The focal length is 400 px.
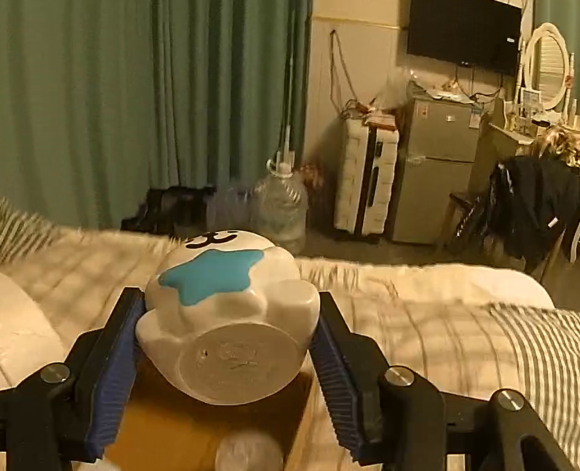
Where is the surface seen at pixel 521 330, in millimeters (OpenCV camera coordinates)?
(338, 142, 489)

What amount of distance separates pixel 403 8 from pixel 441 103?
0.632 m

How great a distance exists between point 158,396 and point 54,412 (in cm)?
43.8

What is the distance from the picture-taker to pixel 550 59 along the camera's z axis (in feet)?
6.231

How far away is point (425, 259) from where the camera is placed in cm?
206.1

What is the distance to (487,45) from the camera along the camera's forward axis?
193.5 cm

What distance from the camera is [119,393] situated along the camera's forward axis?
8.0 cm

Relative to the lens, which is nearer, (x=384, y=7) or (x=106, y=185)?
(x=106, y=185)

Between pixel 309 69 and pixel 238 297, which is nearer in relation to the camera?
pixel 238 297

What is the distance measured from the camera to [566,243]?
6.821ft

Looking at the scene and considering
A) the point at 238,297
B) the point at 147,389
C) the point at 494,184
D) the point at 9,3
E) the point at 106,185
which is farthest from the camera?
the point at 106,185

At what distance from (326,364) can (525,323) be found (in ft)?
1.816

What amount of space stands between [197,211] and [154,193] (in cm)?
36.7

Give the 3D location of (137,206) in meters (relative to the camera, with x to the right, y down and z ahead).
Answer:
(-0.893, -0.163, 2.206)

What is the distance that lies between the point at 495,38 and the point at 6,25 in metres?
2.415

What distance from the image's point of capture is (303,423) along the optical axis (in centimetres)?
33.1

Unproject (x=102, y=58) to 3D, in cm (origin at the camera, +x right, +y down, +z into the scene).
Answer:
(-82.9, -79.6, 151.0)

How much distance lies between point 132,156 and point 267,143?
32.67 inches

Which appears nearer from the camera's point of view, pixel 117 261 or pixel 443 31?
pixel 117 261

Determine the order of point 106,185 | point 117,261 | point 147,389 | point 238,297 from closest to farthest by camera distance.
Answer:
1. point 238,297
2. point 147,389
3. point 117,261
4. point 106,185

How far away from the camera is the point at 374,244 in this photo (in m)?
2.150

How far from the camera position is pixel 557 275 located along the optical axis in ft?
6.377

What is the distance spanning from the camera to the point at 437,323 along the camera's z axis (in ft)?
1.718
